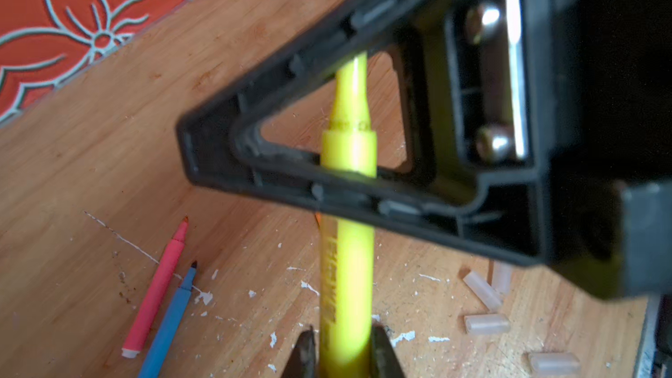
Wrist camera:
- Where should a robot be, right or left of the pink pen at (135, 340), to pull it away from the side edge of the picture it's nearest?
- right
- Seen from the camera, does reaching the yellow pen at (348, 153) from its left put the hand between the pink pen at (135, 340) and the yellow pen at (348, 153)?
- yes
